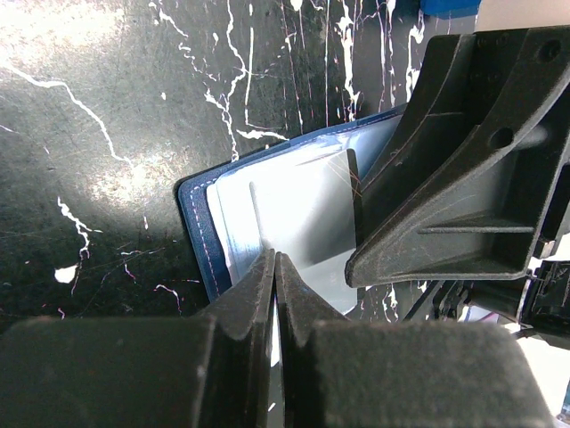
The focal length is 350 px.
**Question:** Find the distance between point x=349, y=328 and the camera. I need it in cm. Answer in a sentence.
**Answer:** It's 3.3cm away.

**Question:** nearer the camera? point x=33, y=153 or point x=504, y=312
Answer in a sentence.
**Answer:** Point x=33, y=153 is closer.

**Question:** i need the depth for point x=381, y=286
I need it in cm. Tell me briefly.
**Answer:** 26.8cm or so.

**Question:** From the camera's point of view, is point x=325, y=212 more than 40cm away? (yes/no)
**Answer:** No

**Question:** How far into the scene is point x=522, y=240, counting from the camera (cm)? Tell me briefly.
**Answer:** Roughly 14.9cm from the viewpoint.

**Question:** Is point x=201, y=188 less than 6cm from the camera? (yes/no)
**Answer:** No

